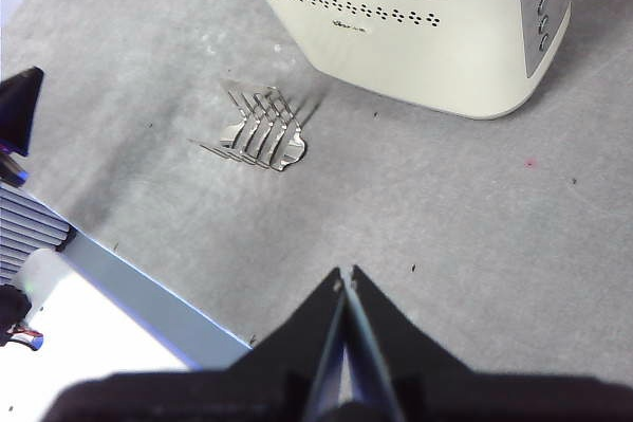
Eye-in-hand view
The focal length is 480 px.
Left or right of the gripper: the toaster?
right
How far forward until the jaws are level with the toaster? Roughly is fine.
roughly 232 millimetres
